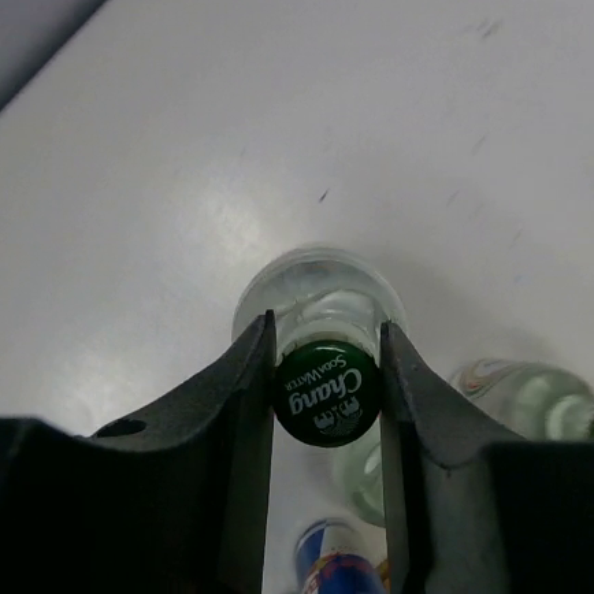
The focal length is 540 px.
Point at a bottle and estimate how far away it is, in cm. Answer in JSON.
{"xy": [539, 401], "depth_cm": 30.1}
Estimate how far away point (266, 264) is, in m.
0.408
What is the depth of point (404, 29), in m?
0.452
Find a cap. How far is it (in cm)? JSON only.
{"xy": [329, 381], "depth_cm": 9.8}
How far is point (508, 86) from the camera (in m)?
0.466
